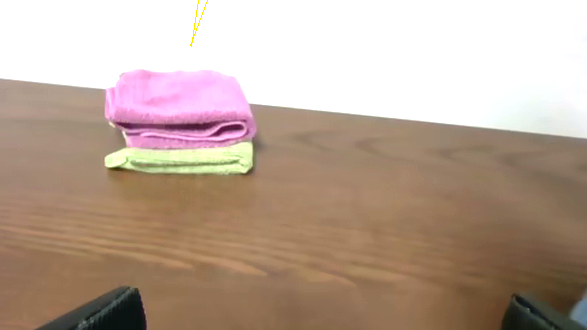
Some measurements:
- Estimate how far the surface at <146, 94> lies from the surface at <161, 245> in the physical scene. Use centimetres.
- The distance is about 19.1 cm.
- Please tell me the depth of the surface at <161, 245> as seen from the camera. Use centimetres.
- It's about 35.0 cm away.
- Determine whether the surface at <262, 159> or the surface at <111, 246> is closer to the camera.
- The surface at <111, 246>, by the look of it.
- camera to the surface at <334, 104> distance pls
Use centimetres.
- Somewhere near 63.1 cm.
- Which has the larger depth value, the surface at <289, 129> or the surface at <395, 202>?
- Looks like the surface at <289, 129>.
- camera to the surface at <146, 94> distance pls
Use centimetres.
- It's about 45.6 cm away.
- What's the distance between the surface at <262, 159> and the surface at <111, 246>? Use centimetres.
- 19.8 cm
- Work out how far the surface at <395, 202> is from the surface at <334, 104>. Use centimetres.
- Looks like 25.5 cm.
